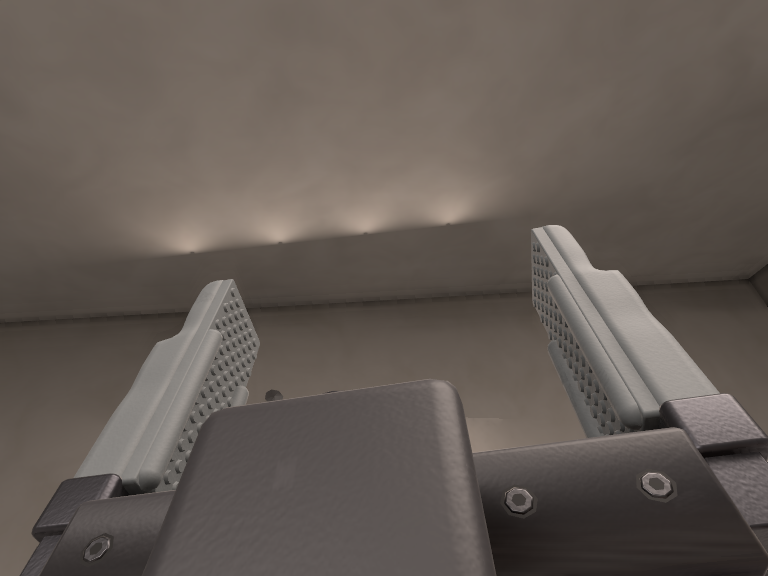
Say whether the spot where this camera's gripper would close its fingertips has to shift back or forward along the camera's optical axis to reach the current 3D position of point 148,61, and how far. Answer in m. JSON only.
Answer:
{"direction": "forward", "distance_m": 1.469}

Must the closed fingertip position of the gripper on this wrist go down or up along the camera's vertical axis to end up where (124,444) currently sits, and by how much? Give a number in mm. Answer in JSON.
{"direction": "down", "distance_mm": 32}

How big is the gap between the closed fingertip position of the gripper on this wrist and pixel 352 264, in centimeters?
260.1

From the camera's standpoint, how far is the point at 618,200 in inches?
103.62

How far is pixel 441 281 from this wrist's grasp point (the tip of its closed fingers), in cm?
290.4

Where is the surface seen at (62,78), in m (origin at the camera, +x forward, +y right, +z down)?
(1.631, -1.098, -0.716)

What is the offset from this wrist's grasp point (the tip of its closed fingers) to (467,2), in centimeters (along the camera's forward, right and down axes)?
(146.7, 28.4, -97.2)

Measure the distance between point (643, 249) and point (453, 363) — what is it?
144.9 cm

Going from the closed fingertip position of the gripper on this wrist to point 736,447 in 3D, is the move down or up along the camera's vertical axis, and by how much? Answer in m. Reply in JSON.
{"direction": "down", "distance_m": 0.024}

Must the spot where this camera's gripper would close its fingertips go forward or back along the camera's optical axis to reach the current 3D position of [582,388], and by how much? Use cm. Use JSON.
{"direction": "back", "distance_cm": 4.1}

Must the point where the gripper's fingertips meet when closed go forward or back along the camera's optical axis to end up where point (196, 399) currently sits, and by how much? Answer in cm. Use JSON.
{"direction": "back", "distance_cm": 4.4}

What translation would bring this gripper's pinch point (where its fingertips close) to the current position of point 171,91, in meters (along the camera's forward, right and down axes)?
(1.570, -0.770, -0.712)

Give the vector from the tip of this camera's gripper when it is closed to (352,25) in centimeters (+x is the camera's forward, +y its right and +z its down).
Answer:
(147.3, -10.8, -89.7)

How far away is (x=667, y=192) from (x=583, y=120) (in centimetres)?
87.7

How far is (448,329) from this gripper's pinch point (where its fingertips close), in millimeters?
2939

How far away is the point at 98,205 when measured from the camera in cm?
211.1

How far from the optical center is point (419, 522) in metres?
0.04

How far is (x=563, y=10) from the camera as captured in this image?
1699 millimetres

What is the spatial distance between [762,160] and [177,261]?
3.14 meters

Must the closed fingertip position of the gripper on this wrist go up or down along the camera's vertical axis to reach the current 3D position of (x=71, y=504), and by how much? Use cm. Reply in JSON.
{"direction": "down", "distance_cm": 3.9}
